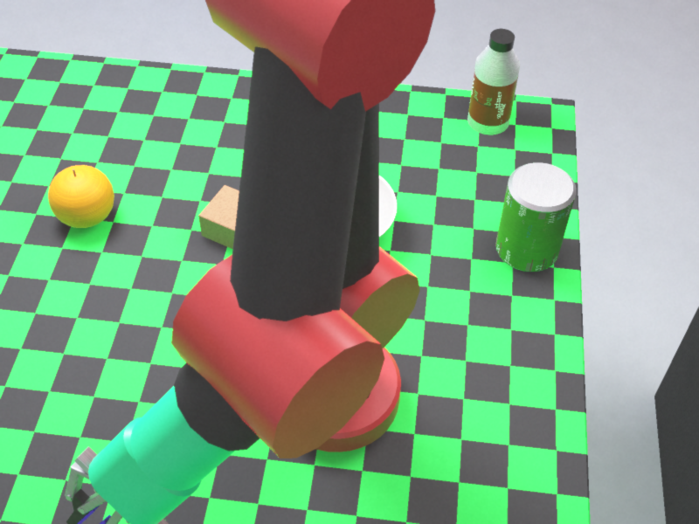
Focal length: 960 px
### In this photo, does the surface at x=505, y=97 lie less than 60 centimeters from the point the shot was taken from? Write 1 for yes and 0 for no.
0

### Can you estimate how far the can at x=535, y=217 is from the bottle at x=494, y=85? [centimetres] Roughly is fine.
23 centimeters

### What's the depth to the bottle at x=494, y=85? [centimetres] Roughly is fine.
118 centimeters

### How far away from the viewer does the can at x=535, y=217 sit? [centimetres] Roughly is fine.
103 centimeters

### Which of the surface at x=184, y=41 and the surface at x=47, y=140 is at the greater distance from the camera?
The surface at x=184, y=41

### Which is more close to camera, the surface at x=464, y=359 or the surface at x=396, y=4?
The surface at x=396, y=4

